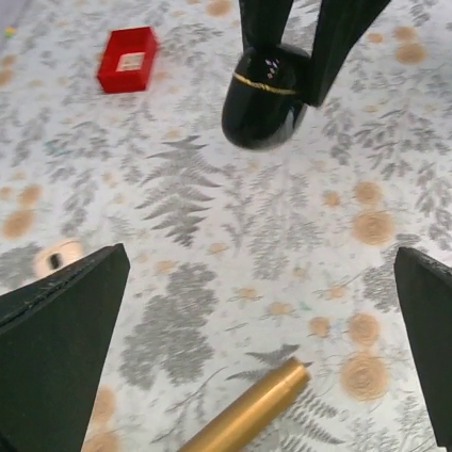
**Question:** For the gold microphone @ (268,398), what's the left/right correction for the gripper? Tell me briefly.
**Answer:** Approximately 0.4 centimeters right.

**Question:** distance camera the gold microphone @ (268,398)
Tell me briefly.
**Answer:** Roughly 37.0 centimeters from the viewpoint.

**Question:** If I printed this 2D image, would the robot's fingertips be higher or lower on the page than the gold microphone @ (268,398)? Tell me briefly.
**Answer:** In the 2D image, the robot's fingertips appear higher than the gold microphone @ (268,398).

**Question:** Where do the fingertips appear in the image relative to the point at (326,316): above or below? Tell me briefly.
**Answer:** The fingertips appear above the point at (326,316) in the image.

